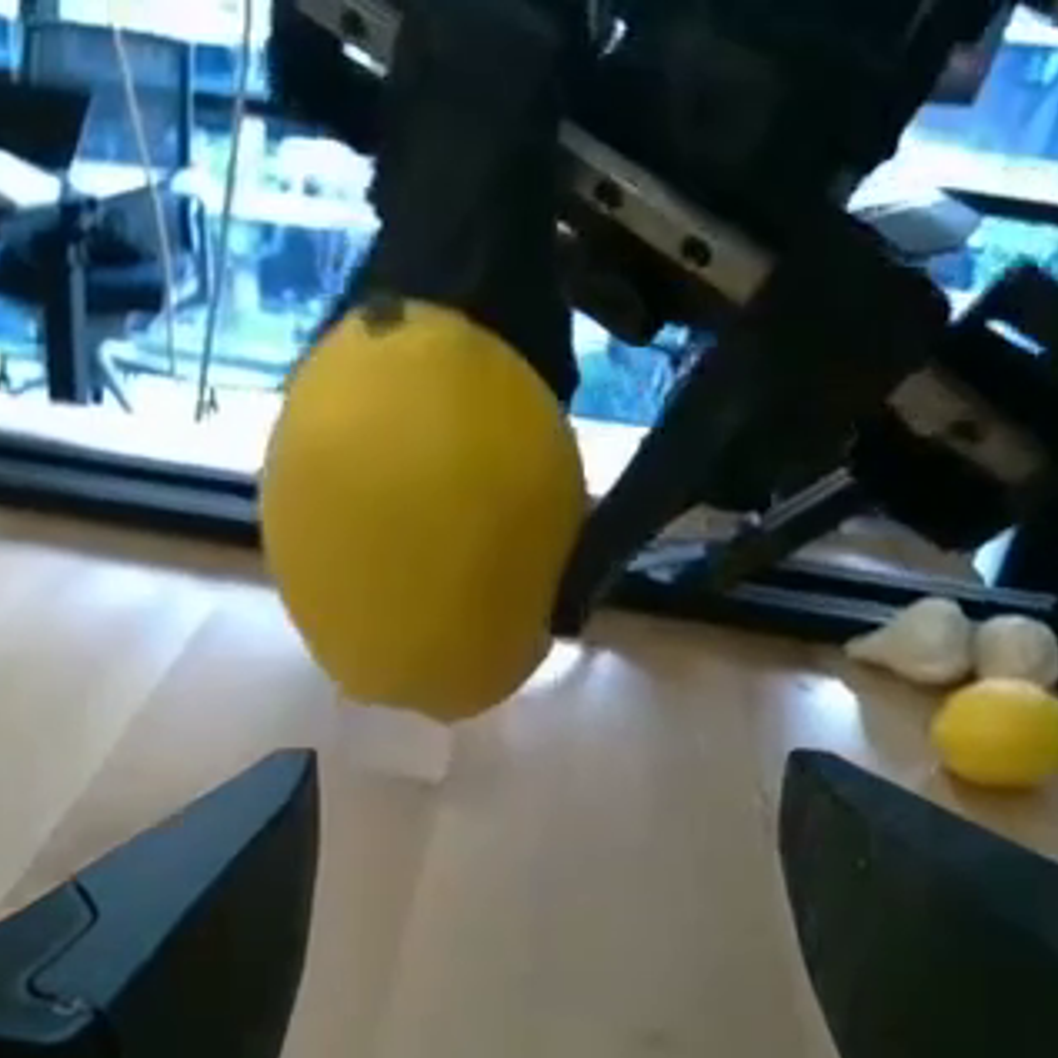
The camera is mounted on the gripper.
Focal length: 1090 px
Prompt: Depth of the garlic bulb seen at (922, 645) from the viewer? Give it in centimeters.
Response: 56.8 cm.

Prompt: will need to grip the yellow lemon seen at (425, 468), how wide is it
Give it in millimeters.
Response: 49 mm.

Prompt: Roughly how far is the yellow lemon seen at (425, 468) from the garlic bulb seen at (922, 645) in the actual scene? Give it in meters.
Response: 0.483 m.

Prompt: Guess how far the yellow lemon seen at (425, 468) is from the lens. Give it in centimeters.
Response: 15.6 cm.

